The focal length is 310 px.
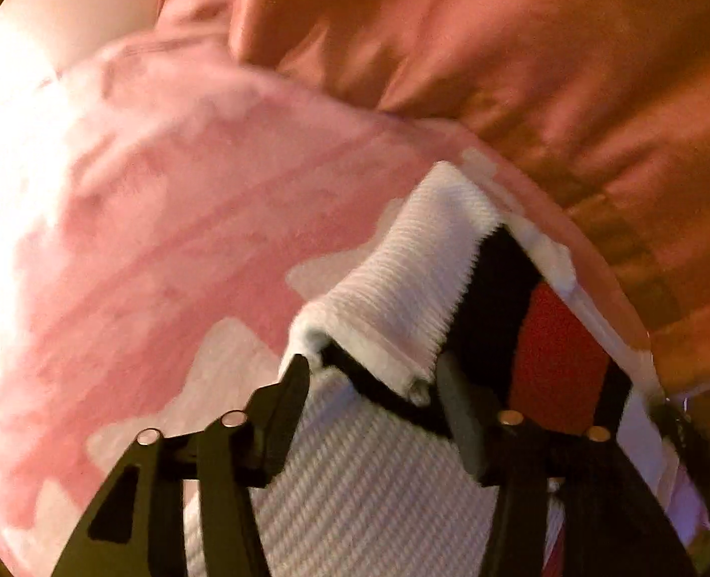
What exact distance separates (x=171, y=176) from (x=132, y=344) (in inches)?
4.30

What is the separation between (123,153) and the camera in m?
0.16

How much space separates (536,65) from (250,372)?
0.891 ft

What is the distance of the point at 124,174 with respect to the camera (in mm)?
154

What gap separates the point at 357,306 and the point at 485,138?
0.758 ft

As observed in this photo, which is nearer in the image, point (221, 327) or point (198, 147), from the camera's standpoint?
point (221, 327)

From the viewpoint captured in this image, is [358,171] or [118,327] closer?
[118,327]

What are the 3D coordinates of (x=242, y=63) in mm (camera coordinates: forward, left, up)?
(215, 109, 206)

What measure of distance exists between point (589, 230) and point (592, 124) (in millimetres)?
136

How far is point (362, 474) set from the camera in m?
0.12

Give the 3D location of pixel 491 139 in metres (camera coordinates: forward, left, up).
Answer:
(0.250, -0.131, 0.143)

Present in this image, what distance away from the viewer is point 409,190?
226 mm

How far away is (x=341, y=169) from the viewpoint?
0.21m

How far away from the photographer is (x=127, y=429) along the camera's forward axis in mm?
106

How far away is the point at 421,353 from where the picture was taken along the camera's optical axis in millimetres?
139

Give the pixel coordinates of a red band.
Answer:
[559, 354]

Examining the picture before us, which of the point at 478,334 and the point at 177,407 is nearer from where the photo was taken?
the point at 177,407

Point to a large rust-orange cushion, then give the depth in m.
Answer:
(524, 53), 0.146 m

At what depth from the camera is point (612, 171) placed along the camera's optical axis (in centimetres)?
19.2

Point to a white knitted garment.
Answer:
(373, 505)
